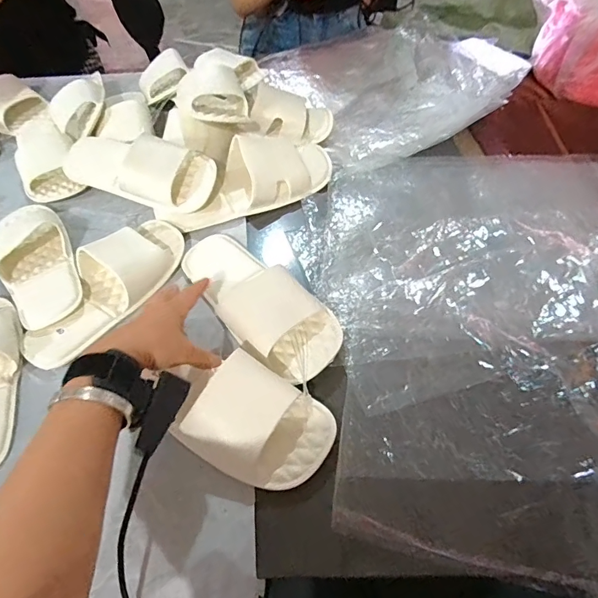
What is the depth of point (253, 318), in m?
0.48
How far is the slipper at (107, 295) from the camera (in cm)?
51.0
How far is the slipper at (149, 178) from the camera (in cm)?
59.8
